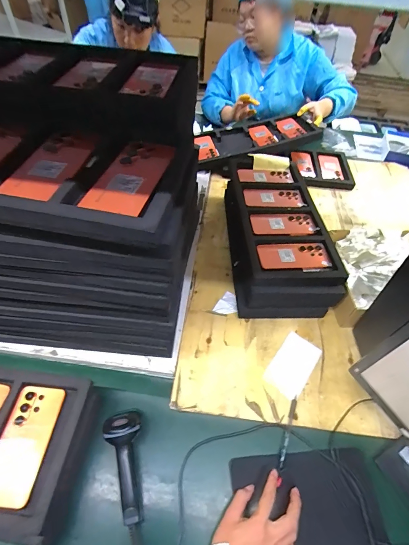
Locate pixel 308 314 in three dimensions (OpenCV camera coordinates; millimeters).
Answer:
(260, 105, 747)

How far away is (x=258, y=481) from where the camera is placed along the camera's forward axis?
0.541m

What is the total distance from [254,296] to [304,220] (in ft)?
0.902

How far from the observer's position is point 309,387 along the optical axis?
0.641 m

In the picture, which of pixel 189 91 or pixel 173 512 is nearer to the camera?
pixel 173 512

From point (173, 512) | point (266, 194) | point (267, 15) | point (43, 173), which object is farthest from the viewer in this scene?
point (267, 15)

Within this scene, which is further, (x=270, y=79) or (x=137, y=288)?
(x=270, y=79)

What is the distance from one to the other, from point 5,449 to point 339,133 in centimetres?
160.0

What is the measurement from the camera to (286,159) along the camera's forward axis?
0.954 meters

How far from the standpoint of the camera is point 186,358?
671 mm

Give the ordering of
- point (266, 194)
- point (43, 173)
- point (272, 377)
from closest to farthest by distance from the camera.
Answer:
point (43, 173) < point (272, 377) < point (266, 194)

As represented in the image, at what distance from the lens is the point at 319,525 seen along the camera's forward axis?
50.7cm

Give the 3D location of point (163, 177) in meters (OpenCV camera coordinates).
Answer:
(-0.055, -0.129, 0.404)

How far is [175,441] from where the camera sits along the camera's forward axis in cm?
57.6

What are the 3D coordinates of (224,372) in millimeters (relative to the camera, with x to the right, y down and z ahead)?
(44, 218, 651)

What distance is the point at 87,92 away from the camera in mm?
496

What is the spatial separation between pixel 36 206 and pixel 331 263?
2.039 feet

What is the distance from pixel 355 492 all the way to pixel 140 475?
1.264 ft

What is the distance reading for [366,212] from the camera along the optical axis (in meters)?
1.008

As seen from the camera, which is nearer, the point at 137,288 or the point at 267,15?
the point at 137,288

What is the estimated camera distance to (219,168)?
1.068m

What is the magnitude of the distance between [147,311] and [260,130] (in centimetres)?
93.0

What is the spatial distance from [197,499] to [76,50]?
2.822 feet
